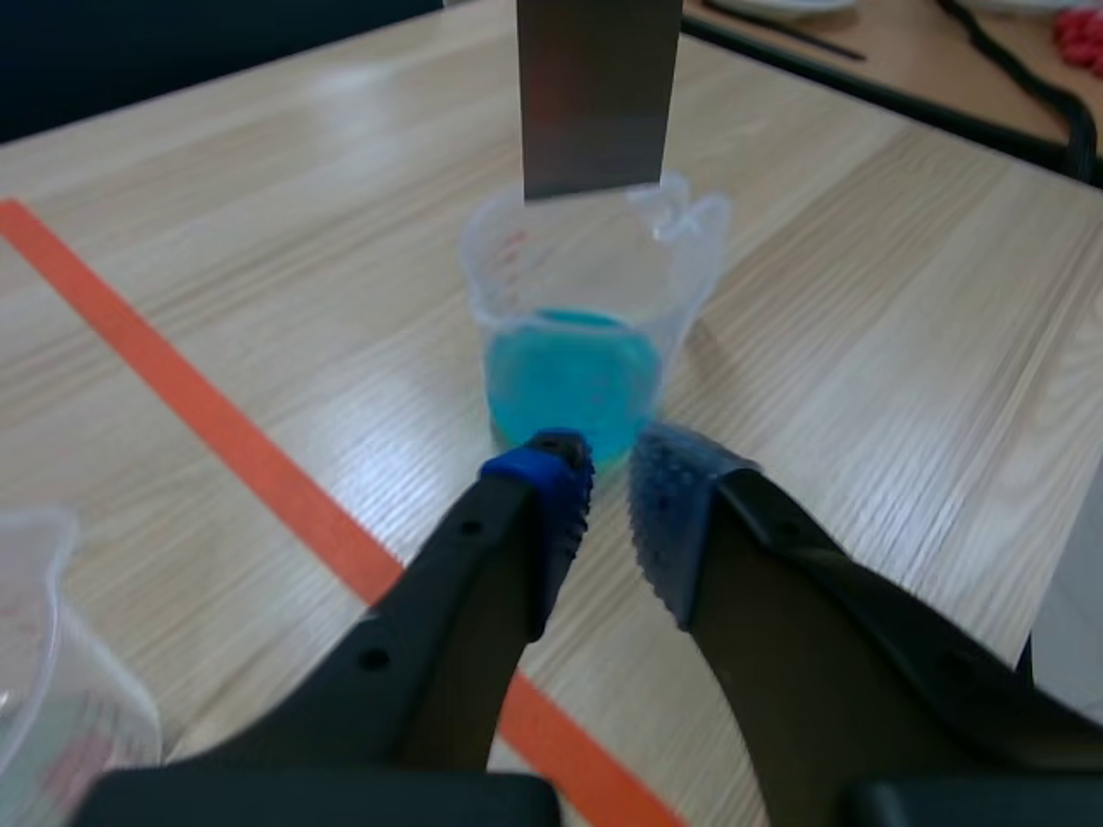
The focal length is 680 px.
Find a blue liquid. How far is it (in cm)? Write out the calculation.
Location: (583, 371)
Edge pixels: (486, 366), (654, 397)
Apparent span = √((654 − 486)² + (397 − 366)²) = 171 px
Real span ≈ 6.7 cm
Distance from the camera = focal length × real span ÷ apparent span = 680 × 6.7 ÷ 171 = 26.6 cm
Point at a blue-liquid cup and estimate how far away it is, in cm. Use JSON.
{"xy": [592, 285], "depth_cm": 31.4}
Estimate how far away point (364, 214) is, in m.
0.397
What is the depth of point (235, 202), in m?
0.398
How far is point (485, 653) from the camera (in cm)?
8.2
